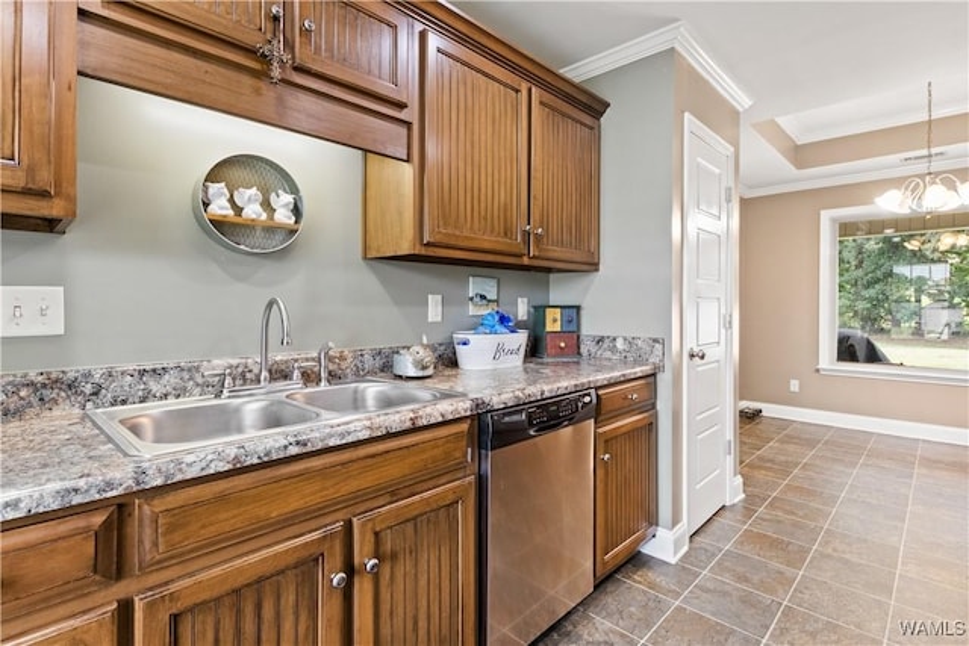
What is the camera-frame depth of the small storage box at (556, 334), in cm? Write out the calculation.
Edge pixels: (556, 305), (556, 358)
Actual size parallel to the image plane ≈ 28.4 cm
Apparent size = 358 - 305 = 53 px
Focal length ≈ 460 px
Distance from the camera = focal length × actual size / apparent size = 460 × 28.4 / 53 = 246.5 cm
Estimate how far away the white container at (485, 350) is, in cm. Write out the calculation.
Edge pixels: (453, 345), (527, 344)
Actual size parallel to the image plane ≈ 33.0 cm
Apparent size = √((527 - 453)² + (345 - 344)²) = 74 px
Distance from the camera = focal length × actual size / apparent size = 460 × 33.0 / 74 = 205.1 cm
